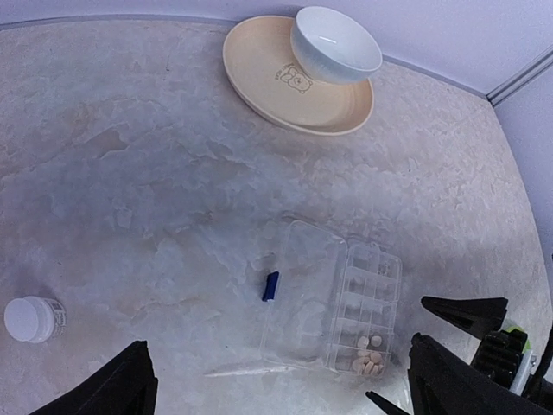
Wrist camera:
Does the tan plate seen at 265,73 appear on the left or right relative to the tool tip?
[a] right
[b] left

[b]

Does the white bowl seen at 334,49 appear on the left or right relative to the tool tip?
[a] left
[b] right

[b]

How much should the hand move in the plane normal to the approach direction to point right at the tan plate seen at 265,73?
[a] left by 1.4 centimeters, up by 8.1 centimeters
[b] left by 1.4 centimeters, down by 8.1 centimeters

[a]

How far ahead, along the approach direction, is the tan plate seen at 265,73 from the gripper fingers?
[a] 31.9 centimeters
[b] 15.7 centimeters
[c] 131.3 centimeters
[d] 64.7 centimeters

[a]

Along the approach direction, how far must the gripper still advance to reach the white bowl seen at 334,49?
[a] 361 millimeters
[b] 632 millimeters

[a]

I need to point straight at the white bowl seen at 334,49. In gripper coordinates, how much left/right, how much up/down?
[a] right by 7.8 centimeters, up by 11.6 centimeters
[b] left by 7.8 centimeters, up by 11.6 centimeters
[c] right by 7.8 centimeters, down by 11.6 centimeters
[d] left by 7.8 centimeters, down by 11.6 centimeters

[a]

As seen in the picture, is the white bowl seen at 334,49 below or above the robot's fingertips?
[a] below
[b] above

[b]

